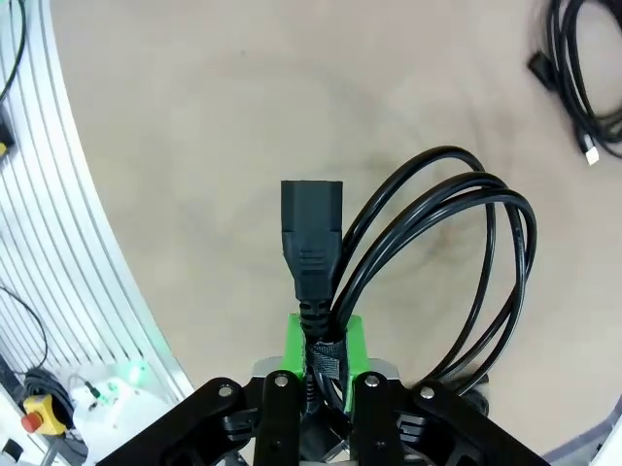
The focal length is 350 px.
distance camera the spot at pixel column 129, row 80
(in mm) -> 206
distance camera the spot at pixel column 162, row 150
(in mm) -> 228
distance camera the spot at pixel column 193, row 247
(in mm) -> 257
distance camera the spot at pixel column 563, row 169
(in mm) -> 235
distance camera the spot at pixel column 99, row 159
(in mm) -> 227
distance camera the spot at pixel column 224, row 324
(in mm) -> 285
